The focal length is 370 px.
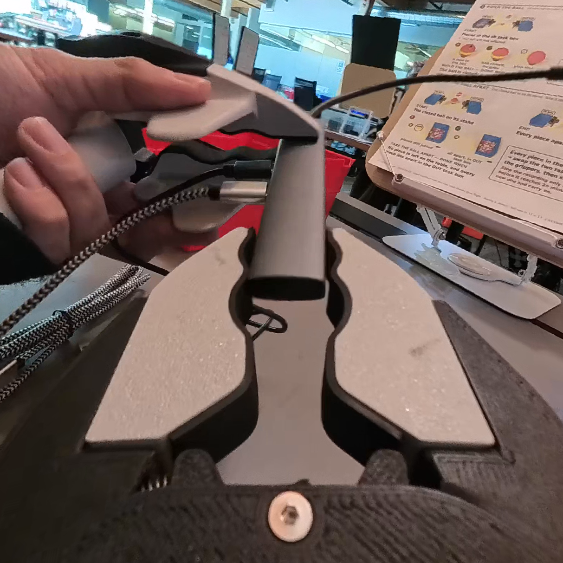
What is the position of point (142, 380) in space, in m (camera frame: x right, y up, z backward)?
(-0.027, -0.019, -0.075)

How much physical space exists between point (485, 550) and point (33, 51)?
0.194 m

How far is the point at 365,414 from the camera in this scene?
69mm

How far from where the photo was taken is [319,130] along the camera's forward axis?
0.166m

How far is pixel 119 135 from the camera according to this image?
0.547 ft

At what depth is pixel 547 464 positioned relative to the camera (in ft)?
0.201

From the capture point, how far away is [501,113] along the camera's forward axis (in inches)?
16.91

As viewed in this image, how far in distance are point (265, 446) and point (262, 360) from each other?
6.7 cm

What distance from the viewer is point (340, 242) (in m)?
0.117

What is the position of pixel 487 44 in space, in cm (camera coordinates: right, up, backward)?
(27.0, 31.2, -46.2)

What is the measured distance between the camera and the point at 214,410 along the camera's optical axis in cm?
7.0

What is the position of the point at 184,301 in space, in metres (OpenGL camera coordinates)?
(-0.024, -0.004, -0.094)

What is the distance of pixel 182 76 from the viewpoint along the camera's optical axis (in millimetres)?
146

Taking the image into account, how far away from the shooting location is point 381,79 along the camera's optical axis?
6.207 feet

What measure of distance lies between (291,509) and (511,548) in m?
0.028

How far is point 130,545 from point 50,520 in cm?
1.5
